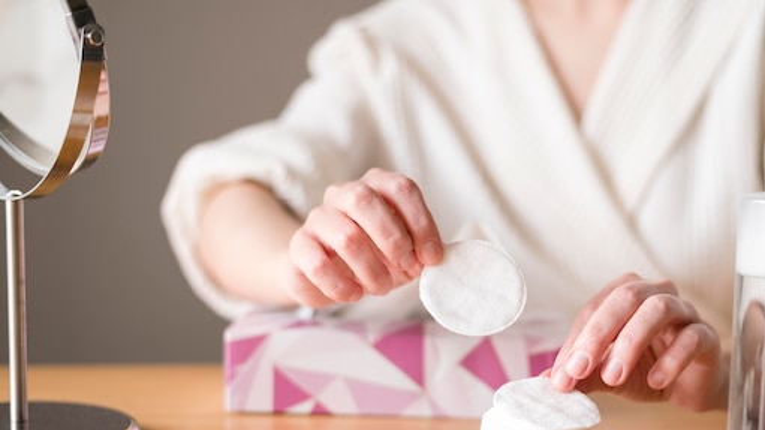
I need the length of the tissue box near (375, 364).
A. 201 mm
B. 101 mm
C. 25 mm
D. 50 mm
A. 201 mm
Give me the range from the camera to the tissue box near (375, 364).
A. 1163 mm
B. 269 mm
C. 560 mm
A. 1163 mm
